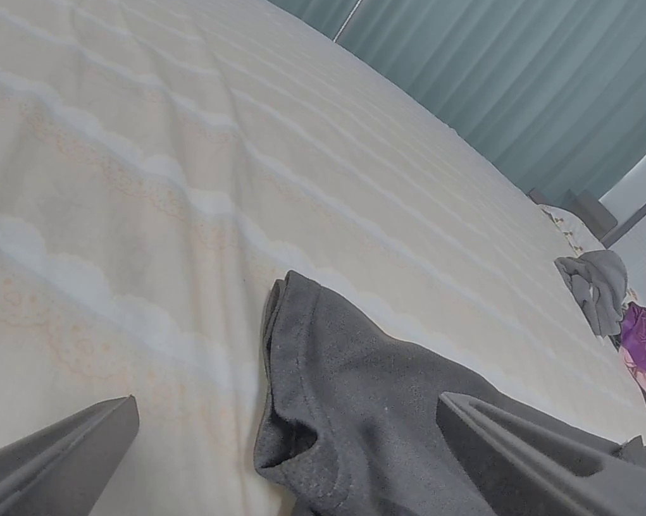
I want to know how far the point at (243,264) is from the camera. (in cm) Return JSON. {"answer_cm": 14.5}
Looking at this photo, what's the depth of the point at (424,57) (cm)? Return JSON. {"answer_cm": 130.9}
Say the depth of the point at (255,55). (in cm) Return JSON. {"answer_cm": 37.0}
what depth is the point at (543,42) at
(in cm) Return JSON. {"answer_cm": 116.5}
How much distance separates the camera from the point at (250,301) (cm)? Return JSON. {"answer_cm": 13.7}
